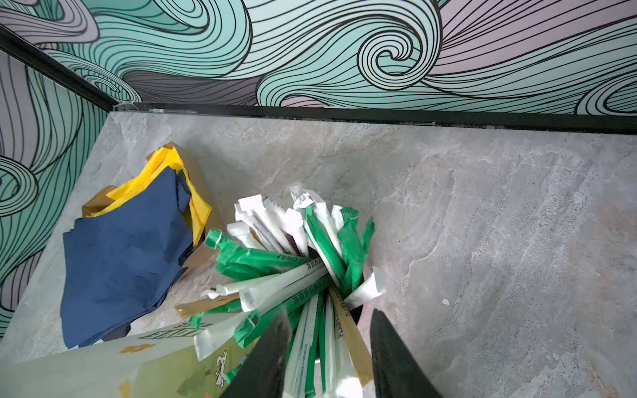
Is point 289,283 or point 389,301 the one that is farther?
point 389,301

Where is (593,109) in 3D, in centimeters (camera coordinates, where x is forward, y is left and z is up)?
(33.7, -40.1, 12.2)

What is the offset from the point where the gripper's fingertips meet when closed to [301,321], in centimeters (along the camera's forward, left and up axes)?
(10.2, 2.2, -5.3)

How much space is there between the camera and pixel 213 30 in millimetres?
349

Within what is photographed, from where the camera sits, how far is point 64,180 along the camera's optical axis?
546mm

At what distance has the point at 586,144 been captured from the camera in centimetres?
31.5

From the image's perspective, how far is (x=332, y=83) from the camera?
0.40m

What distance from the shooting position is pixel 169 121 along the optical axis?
20.22 inches

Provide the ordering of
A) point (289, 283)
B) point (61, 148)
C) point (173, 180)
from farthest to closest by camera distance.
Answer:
1. point (61, 148)
2. point (173, 180)
3. point (289, 283)

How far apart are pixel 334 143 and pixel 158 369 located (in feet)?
1.13

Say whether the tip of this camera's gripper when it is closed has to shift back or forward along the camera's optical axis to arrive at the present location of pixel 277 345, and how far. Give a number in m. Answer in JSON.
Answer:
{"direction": "back", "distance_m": 0.023}

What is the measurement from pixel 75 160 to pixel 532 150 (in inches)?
37.82

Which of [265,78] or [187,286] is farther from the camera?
[265,78]

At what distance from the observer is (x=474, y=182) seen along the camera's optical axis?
0.33m

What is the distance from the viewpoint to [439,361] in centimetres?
28.3

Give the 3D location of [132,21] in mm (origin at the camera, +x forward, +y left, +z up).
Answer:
(363, 317, 265)

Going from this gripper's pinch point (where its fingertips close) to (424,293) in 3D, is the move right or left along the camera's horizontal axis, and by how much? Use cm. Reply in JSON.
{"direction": "right", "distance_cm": 13.4}

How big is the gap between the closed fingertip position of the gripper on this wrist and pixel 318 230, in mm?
78

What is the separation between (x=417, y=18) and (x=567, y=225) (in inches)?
12.47

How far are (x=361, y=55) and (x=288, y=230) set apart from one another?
11.43 inches

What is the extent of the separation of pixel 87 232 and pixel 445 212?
1.939 ft

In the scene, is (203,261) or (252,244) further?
(203,261)

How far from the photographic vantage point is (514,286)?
288 mm

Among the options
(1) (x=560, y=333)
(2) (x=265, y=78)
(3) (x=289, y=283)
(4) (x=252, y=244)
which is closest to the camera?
(4) (x=252, y=244)

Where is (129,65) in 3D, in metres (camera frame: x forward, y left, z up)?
(0.460, 0.408, 0.251)

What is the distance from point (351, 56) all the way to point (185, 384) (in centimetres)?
40.8

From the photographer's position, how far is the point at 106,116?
1.993 ft
